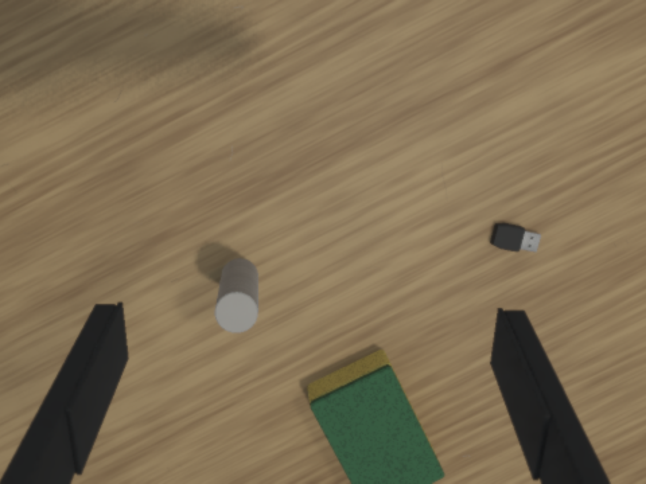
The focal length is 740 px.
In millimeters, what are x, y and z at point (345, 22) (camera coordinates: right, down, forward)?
(13, -131, 442)

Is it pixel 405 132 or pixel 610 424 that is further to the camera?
pixel 610 424

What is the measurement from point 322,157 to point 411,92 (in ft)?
0.221

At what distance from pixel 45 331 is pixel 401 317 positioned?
0.750 feet

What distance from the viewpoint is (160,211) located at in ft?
1.506

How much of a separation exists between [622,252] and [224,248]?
10.24 inches

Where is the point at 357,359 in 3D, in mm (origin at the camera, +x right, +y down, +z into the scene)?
(23, 78, 492)

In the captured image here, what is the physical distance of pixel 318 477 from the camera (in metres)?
0.510

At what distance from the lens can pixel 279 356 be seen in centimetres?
48.7

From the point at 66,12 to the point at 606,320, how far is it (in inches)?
15.44

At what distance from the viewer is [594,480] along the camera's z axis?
11.5cm

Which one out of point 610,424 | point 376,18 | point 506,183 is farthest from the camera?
point 610,424

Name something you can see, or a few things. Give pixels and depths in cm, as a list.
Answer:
- plug (514,238): 47.2 cm
- cylinder (237,296): 39.9 cm
- sponge (373,425): 46.9 cm

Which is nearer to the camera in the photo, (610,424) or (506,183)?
(506,183)

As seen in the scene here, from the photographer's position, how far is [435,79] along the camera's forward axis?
454mm

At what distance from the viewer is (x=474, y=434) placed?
51.2 centimetres

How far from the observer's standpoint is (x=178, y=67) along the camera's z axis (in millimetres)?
440

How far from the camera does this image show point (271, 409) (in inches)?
19.51
